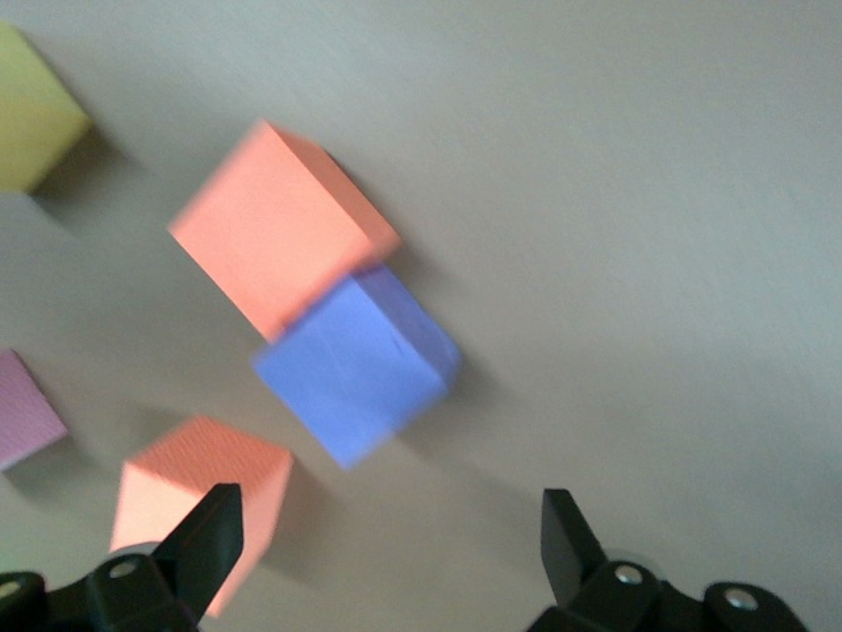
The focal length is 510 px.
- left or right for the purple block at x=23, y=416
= left
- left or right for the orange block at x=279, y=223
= left
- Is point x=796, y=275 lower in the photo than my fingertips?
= no
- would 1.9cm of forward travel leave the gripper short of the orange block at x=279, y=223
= yes
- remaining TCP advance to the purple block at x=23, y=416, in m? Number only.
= 0.125
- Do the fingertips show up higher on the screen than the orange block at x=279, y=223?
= no
